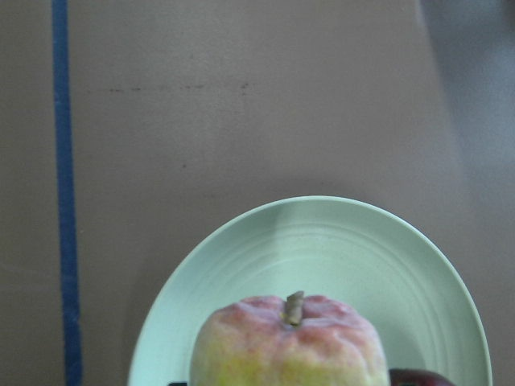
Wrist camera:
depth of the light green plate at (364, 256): 26.1 centimetres
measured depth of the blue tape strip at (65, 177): 24.1 centimetres
